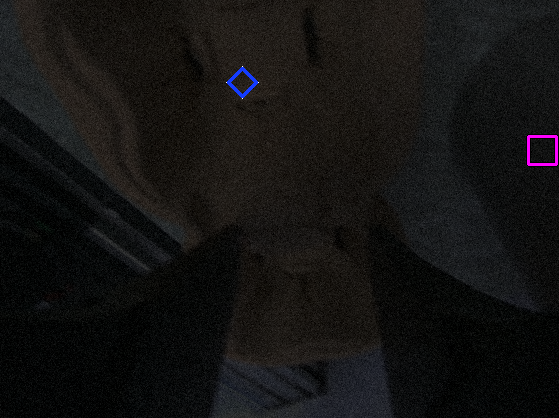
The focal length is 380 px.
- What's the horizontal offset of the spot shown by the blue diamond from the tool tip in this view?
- left: 0.025 metres
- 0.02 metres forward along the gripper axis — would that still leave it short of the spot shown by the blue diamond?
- yes
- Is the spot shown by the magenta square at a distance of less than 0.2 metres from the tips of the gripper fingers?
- yes
